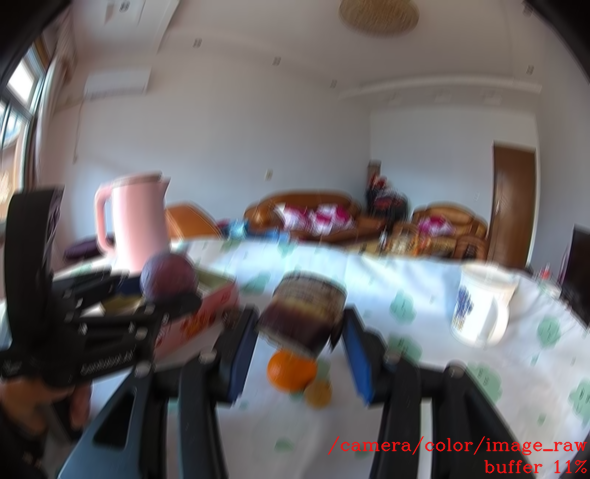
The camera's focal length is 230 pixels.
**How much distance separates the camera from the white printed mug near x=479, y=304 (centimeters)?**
21.4

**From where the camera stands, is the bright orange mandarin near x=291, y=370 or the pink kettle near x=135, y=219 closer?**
bright orange mandarin

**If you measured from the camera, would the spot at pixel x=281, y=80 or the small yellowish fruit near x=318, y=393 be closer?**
small yellowish fruit near x=318, y=393

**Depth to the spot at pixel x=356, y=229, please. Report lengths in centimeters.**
300.1

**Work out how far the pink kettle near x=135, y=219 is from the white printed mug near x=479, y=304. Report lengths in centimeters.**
59.4

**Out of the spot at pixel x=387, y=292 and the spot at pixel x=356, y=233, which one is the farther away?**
spot at pixel x=356, y=233

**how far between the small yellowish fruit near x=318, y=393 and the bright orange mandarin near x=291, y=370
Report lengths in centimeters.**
3.2

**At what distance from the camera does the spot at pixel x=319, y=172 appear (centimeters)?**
353.9

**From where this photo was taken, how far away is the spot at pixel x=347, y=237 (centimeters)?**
272.6

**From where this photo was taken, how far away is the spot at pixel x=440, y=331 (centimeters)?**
27.1

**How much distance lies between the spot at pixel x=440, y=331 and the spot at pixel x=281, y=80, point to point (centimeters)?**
368.5

